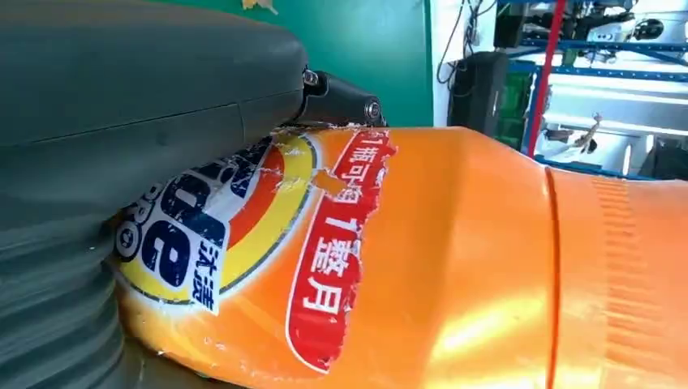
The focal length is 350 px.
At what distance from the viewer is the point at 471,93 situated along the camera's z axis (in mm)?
924

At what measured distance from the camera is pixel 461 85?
917mm

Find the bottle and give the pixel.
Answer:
(486, 325)
